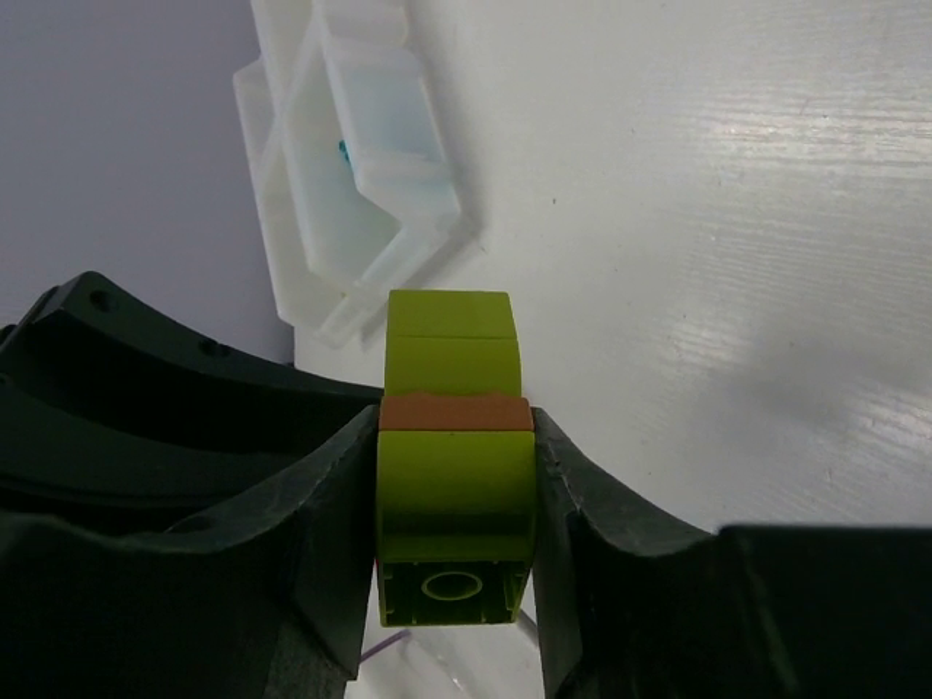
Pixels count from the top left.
Q: What is the length of the glossy lime green brick seen at (418, 313) at its widest or tallest, whichever is longer (centimeters)?
A: Approximately 3.1 cm.
Q: how far away is the glossy lime green brick seen at (418, 313) from the camera in this shot
(in centimeters)
A: Approximately 14.3 cm.
